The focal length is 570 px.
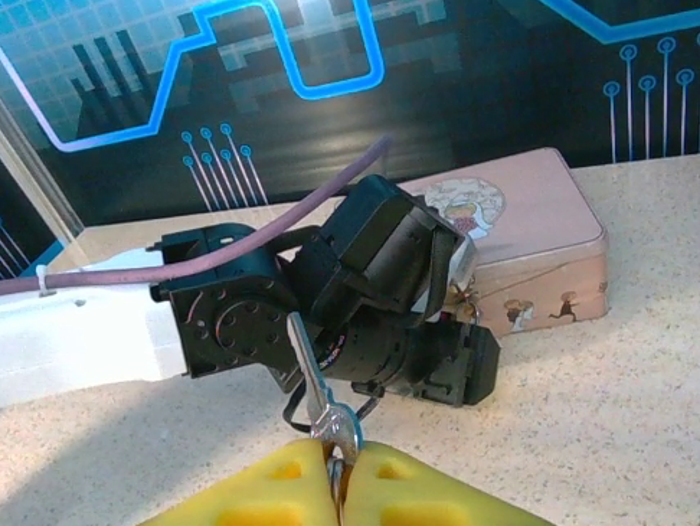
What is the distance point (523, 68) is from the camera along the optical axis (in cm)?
67.3

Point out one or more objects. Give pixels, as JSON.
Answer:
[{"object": "small silver key", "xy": [310, 369]}]

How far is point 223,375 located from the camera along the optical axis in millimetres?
590

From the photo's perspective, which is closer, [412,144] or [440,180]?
[440,180]

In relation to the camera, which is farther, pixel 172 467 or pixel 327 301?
pixel 172 467

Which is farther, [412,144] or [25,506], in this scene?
[412,144]

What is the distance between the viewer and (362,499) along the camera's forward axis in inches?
2.82

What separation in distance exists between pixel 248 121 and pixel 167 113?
134 mm

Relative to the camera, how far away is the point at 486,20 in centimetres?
65.2

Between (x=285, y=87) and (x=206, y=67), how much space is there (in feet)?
0.390

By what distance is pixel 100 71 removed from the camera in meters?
0.838

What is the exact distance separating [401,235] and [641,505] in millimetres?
242

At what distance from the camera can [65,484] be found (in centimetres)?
52.8

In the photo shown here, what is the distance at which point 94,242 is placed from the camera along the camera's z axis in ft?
3.170

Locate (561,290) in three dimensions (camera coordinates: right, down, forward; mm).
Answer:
(179, 23, 484)

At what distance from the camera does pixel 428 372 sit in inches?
15.70

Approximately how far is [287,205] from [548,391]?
0.516 metres

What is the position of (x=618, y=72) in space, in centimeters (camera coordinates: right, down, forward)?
(30.5, -21.7, 64.7)
